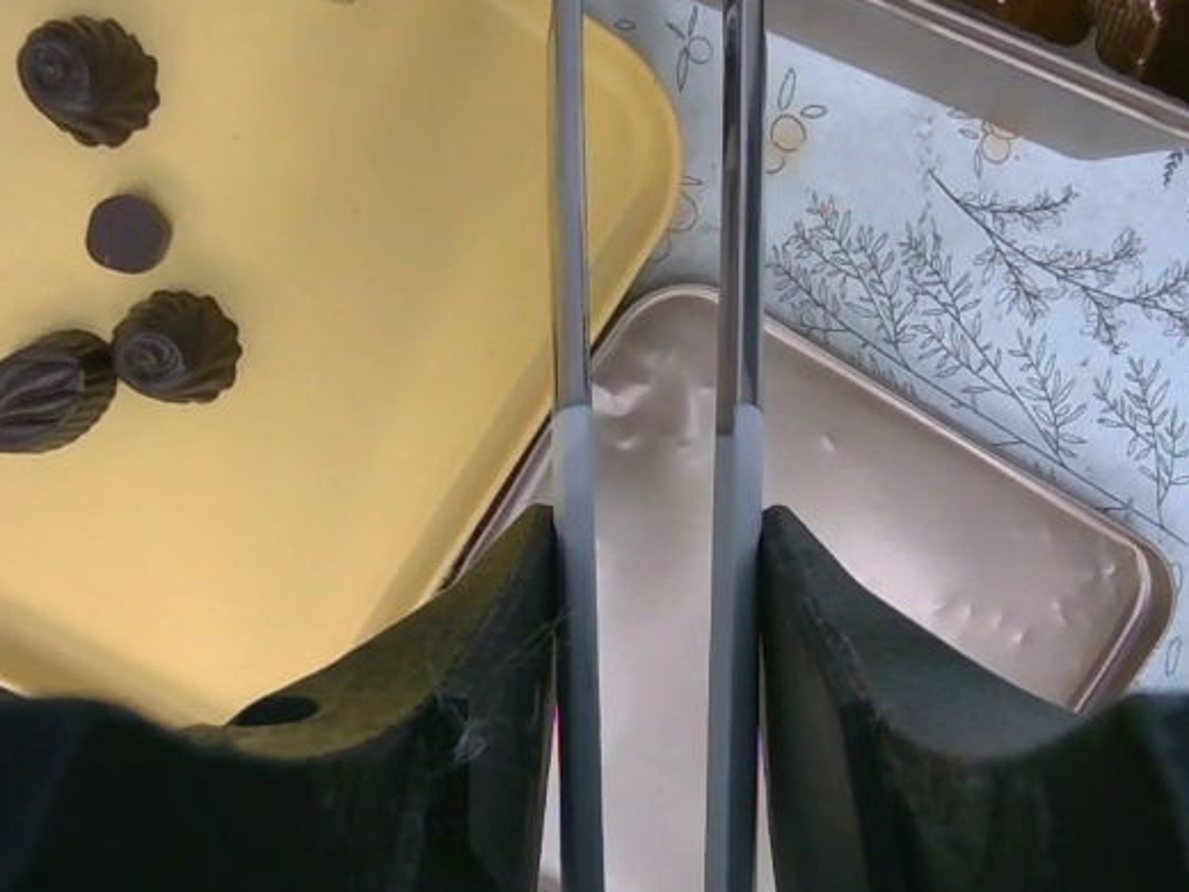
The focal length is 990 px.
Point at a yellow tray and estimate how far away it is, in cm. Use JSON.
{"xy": [158, 566], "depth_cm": 26.1}
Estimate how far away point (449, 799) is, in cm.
6.0
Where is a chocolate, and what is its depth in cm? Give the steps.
Pixel: (85, 65)
Endpoints: (50, 118), (131, 37)
Apparent size = √((131 - 50)² + (118 - 37)²) = 115 px
Actual size ≈ 2.7 cm
Depth = focal length × actual size / apparent size = 990 × 2.7 / 115 = 23.2 cm
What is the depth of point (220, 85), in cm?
24.2
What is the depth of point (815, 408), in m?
0.28
